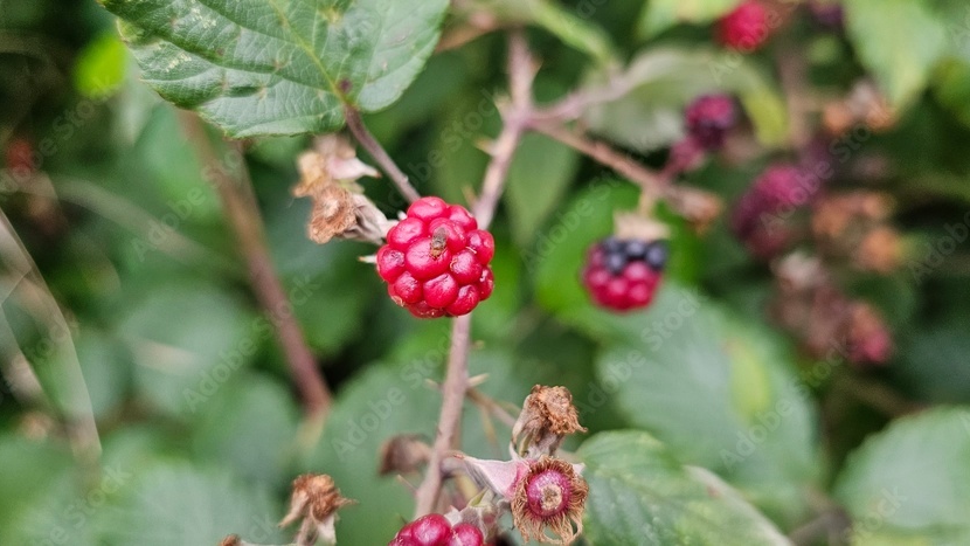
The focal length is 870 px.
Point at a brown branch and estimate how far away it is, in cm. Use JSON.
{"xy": [485, 215], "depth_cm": 10.7}
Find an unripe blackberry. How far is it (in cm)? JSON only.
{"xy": [437, 260], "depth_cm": 8.8}
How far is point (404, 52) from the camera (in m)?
0.101
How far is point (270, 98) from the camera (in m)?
0.098
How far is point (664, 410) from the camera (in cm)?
15.5
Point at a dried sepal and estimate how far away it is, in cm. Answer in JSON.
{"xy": [338, 193], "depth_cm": 9.3}
